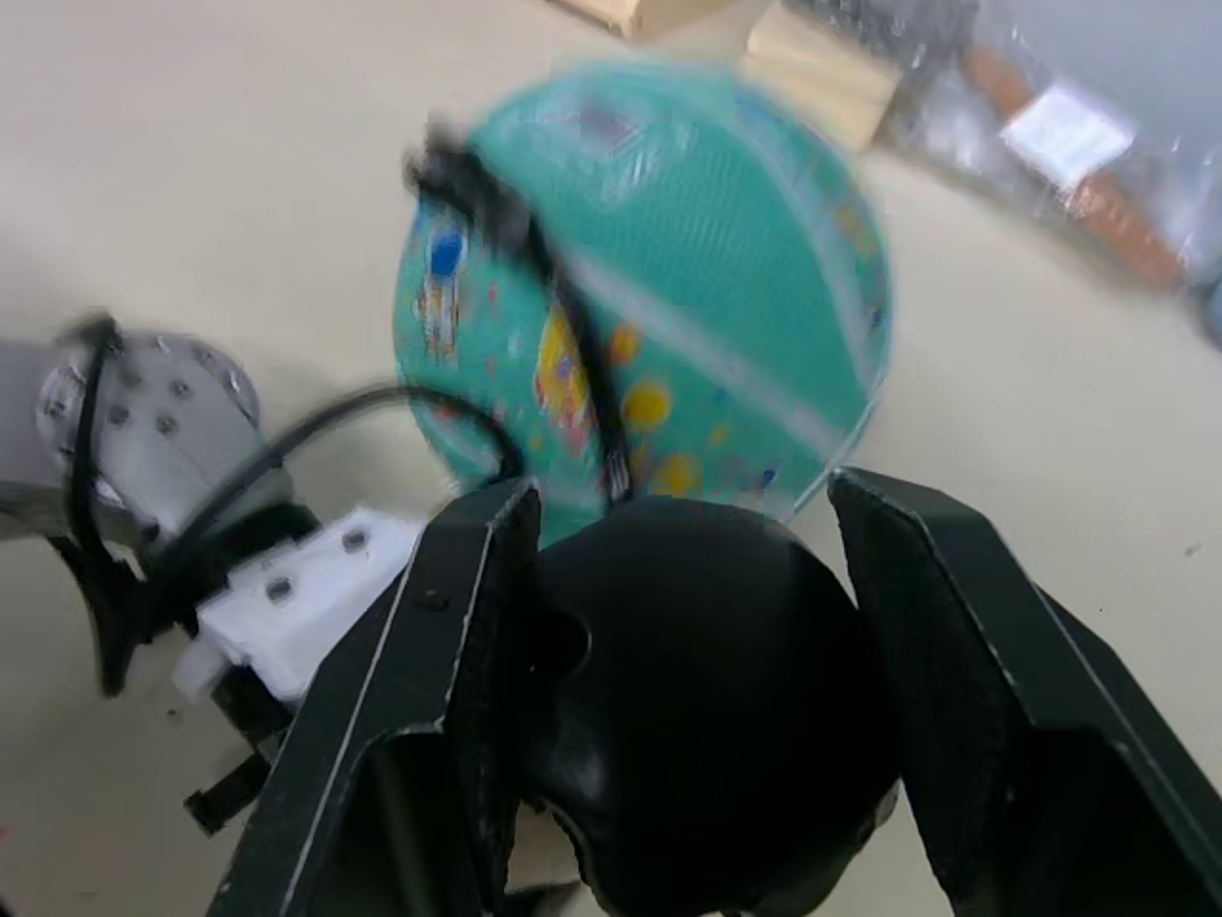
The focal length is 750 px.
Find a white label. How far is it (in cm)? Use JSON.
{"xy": [1062, 134], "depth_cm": 47.2}
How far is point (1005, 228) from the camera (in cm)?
49.2
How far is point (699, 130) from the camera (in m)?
0.208
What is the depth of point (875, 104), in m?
0.497
